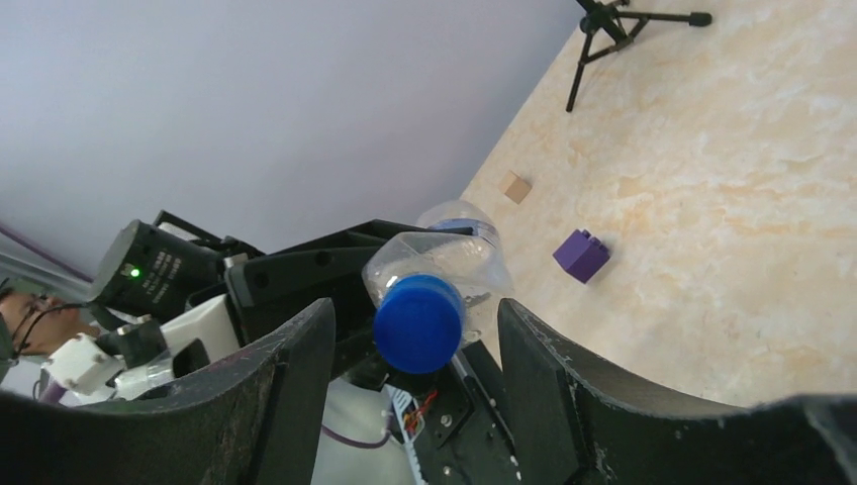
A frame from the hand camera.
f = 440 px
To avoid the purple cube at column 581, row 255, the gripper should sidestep left.
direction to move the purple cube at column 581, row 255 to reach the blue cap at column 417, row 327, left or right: left
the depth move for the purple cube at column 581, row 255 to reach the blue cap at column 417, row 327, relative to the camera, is closer
